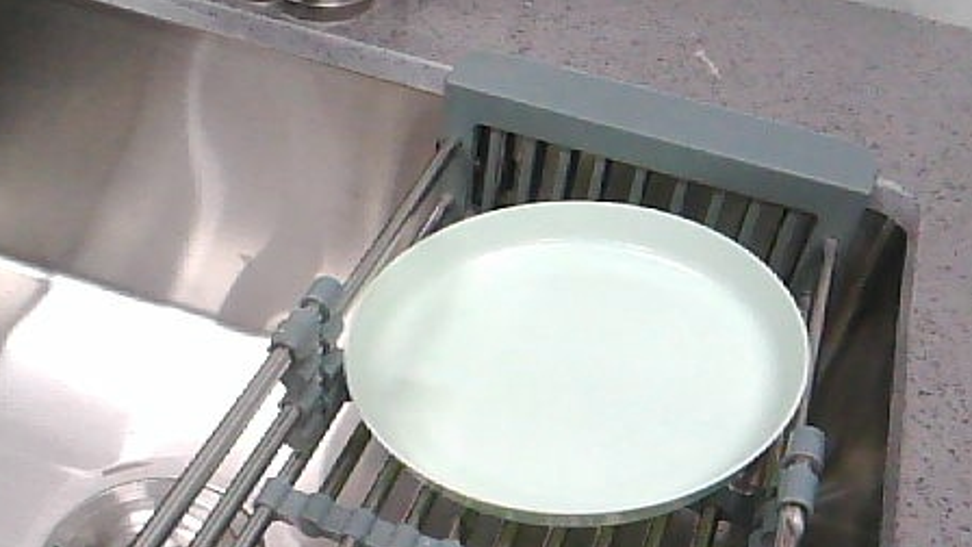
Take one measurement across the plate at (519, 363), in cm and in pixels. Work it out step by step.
Physical size ≈ 17.0 cm
Endpoints: (346, 363), (808, 363)
Size in pixels = 808 − 346 = 462 px
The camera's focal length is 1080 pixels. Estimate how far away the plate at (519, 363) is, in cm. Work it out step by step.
Depth = focal length × physical size ÷ size in pixels = 1080 × 17.0 ÷ 462 = 39.7 cm
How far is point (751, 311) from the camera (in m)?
0.433
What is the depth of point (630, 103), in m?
0.473
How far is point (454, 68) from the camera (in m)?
0.483
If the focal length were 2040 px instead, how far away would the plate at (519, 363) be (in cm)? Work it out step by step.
Depth = focal length × physical size ÷ size in pixels = 2040 × 17.0 ÷ 462 = 75.1 cm
